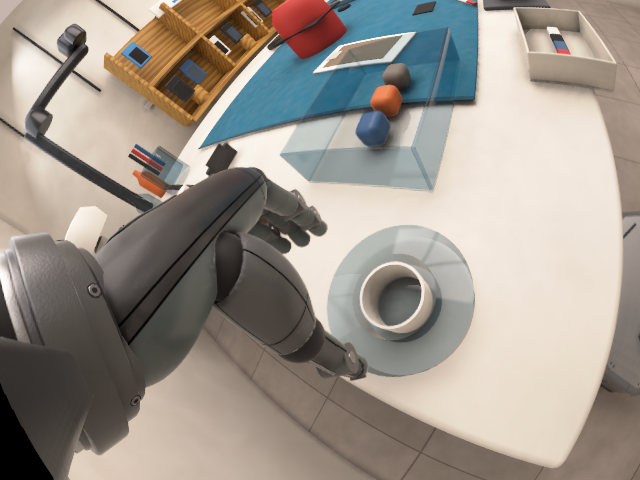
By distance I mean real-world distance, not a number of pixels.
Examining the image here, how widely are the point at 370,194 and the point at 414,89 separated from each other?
0.871 ft

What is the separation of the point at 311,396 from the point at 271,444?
0.338 metres

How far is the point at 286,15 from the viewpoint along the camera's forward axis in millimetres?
718

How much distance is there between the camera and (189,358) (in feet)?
3.933

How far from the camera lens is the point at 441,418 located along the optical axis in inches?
8.40

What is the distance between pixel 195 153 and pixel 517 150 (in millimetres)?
1419

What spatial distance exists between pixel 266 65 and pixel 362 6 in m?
0.663

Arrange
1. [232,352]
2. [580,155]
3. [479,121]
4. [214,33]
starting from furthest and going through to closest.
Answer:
1. [214,33]
2. [232,352]
3. [479,121]
4. [580,155]

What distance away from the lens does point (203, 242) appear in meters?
0.076

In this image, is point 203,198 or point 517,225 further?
point 517,225

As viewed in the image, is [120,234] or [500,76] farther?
[500,76]

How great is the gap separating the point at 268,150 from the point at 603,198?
753 mm

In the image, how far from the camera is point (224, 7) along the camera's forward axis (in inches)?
60.66

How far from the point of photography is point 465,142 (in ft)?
1.109

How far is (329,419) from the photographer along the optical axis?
3.204 ft

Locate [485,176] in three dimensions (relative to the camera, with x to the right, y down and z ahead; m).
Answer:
(0.232, -0.089, 0.299)

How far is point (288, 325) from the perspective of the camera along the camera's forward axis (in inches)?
3.84

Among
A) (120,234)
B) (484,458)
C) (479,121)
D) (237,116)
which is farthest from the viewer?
(237,116)

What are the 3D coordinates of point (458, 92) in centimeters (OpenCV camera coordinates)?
(25.8, -27.4, 37.3)

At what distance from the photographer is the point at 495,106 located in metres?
0.324

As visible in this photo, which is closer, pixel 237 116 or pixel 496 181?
pixel 496 181

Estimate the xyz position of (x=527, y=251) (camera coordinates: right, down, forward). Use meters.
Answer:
(0.244, 0.014, 0.232)

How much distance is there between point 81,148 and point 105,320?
2.198 meters
